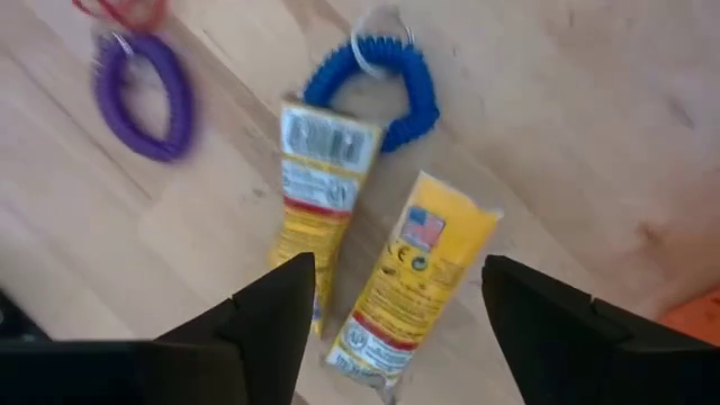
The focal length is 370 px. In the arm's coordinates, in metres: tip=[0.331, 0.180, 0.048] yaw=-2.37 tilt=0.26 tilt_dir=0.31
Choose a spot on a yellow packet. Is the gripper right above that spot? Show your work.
Yellow packet: pixel (443, 226)
Going straight down, the gripper lands at: (407, 239)
Error right in the picture ≈ 0.013 m
Error up in the picture ≈ 0.004 m
Picture right, in the arm's axes = (cos(yaw), sin(yaw)) = (cos(-2.37), sin(-2.37)) = (-0.717, -0.697)
Picture up, in the arm's axes = (-sin(yaw), cos(yaw)) = (0.697, -0.717)
Move = error right · picture right + error up · picture up = 0.013 · (-0.717, -0.697) + 0.004 · (0.697, -0.717) = (-0.007, -0.012) m
Target = tip + move = (0.331, 0.180) + (-0.007, -0.012) = (0.324, 0.168) m
Length of the move = √((-0.007)² + (-0.012)²) = 0.014 m
Lined up (within 0.02 m)? 0.014 < 0.02, so yes
